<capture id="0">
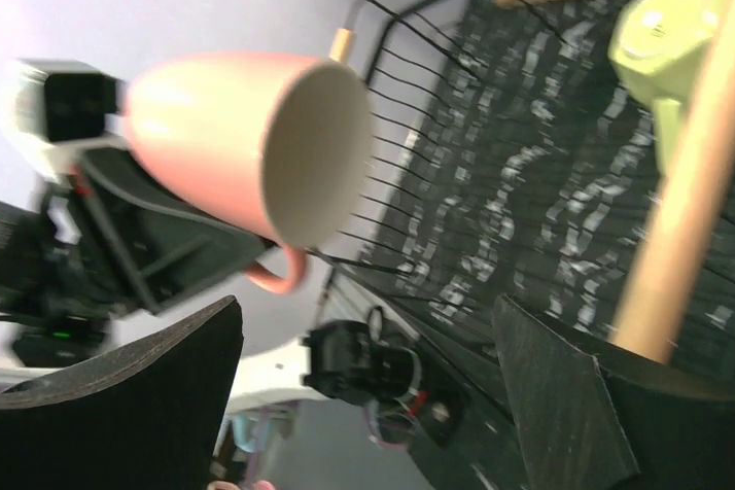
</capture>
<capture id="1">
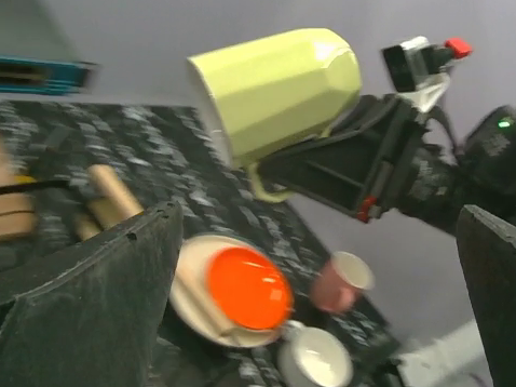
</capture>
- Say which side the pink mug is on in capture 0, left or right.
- Left.
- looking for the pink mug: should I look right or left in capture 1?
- Right.
